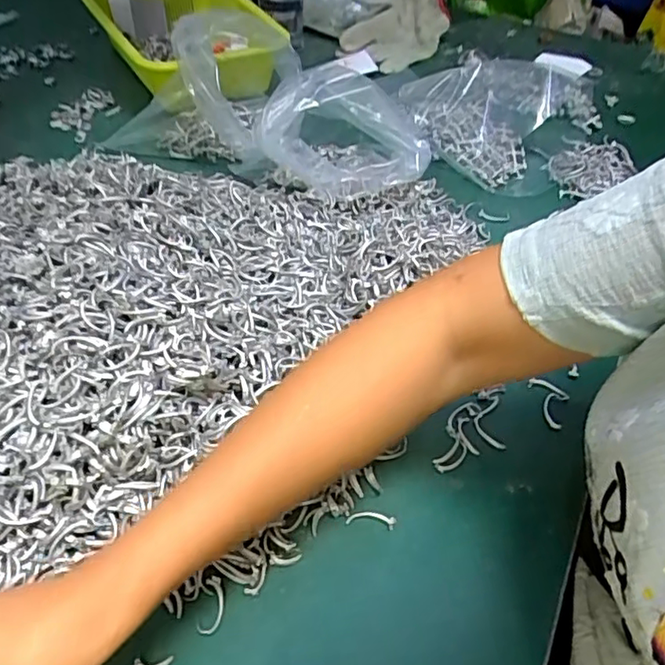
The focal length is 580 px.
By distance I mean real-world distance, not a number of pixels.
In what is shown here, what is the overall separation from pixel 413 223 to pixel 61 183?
31.1 centimetres

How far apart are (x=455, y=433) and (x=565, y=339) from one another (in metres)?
0.157

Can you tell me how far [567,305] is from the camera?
0.882 ft

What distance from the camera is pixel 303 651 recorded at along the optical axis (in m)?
0.325

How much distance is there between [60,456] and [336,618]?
0.616ft

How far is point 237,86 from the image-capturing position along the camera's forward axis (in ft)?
2.322

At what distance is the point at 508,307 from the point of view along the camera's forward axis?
11.27 inches

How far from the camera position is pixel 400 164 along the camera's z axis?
55.3cm

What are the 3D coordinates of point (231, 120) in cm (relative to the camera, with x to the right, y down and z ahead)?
(-11.3, -23.8, 65.0)

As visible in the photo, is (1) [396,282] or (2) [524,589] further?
(1) [396,282]

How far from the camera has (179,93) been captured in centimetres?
63.0

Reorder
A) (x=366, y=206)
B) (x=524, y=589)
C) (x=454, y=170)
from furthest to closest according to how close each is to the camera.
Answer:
1. (x=454, y=170)
2. (x=366, y=206)
3. (x=524, y=589)

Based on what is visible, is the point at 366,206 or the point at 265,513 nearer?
the point at 265,513

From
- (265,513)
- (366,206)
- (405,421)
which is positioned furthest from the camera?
(366,206)

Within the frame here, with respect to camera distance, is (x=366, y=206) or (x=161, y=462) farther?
(x=366, y=206)

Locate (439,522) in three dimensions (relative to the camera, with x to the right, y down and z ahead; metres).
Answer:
(0.069, 0.123, 0.376)

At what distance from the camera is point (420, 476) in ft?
1.294

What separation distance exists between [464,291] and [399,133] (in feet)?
1.224

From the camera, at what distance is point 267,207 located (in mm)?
565

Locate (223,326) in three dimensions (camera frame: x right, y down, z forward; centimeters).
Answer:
(-7.9, -0.4, 42.4)

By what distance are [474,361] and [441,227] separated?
29.1 cm

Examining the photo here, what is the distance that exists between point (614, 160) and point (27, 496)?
2.217ft

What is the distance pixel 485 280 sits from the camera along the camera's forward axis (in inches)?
11.67
